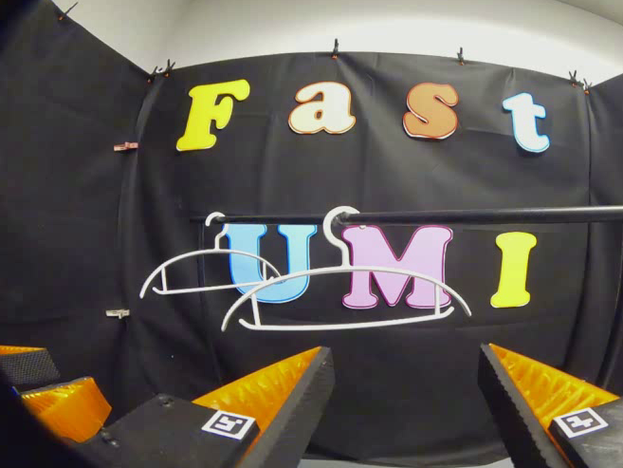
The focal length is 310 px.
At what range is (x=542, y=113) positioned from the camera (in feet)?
2.683

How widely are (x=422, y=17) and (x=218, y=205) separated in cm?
131.3

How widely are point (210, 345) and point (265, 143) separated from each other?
720 mm

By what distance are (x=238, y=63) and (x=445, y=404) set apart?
167.3cm

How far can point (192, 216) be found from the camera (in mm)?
1035

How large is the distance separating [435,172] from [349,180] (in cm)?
28.3

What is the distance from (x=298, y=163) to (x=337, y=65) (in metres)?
0.452

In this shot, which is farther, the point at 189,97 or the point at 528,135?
the point at 189,97

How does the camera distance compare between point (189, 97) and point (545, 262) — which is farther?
point (189, 97)

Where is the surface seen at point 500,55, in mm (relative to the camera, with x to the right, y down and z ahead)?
(725, -862, 884)

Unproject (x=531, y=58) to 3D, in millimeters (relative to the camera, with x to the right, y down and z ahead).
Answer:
(889, -889, 856)

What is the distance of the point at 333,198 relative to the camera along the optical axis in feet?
3.136

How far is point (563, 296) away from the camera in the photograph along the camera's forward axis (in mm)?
819

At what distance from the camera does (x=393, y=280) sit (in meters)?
0.927

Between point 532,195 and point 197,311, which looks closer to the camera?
point 532,195

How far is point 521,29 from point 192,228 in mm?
1847

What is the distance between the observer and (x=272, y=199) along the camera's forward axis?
0.986 meters

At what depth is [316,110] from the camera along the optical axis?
966mm

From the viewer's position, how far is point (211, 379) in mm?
1051

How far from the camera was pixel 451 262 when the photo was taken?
892 millimetres

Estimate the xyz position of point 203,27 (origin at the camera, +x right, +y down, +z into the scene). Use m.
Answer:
(-0.723, -1.223, 1.242)
